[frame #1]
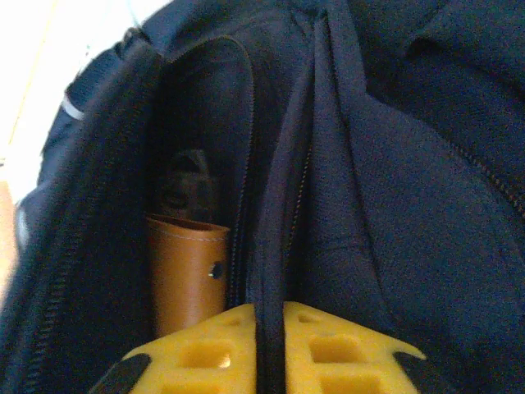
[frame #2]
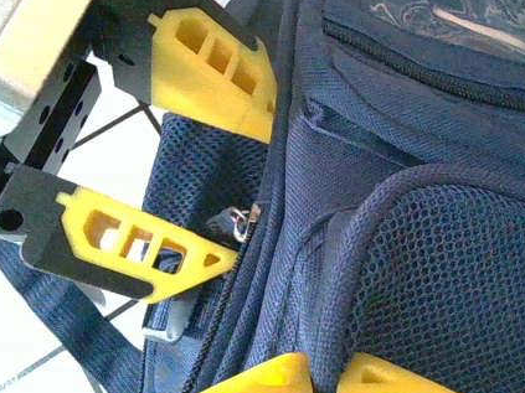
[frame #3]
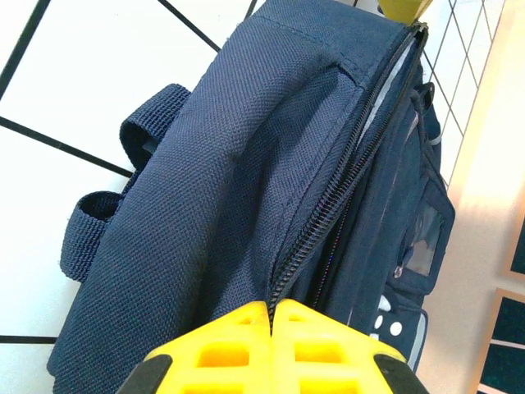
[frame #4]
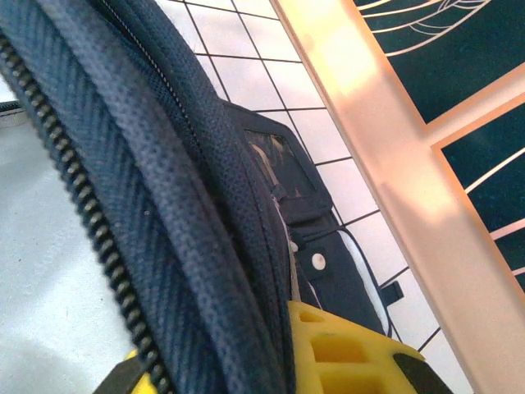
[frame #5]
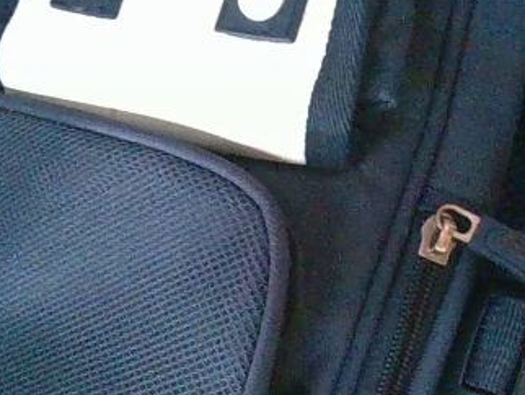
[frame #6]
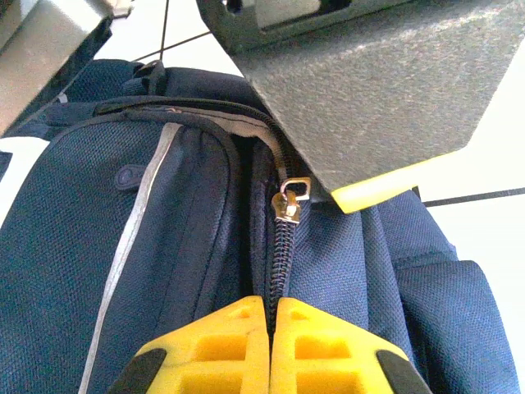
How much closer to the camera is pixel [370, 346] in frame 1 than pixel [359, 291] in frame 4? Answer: 246 millimeters
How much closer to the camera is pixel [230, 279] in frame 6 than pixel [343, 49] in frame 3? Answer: 20 millimeters
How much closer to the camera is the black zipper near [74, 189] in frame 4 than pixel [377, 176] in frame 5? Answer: 124 millimeters
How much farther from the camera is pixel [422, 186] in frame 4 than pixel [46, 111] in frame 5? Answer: 317 millimeters
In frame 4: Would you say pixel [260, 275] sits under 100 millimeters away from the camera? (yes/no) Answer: yes
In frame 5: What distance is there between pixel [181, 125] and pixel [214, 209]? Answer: 30 millimeters
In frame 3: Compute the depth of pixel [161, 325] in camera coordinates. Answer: 97 millimeters
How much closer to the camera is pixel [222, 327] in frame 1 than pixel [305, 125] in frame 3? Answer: 49 millimeters
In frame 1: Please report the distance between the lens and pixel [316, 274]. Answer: 97 millimeters
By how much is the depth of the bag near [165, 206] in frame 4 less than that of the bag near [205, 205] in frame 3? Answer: 55 millimeters
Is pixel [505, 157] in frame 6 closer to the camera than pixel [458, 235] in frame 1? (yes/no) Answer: no
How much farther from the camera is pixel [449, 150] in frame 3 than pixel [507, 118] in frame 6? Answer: 369 millimeters
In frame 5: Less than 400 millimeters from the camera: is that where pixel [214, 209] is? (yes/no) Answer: yes
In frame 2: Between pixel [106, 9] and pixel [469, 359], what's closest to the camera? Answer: pixel [469, 359]
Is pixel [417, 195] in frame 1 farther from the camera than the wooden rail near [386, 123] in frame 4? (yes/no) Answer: no
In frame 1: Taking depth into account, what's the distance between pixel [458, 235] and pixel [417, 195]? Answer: 15 millimeters
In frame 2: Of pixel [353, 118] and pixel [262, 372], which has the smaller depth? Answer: pixel [262, 372]
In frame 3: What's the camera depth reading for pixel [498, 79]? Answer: 613 millimeters
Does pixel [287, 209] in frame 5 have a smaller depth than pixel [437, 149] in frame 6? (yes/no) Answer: no
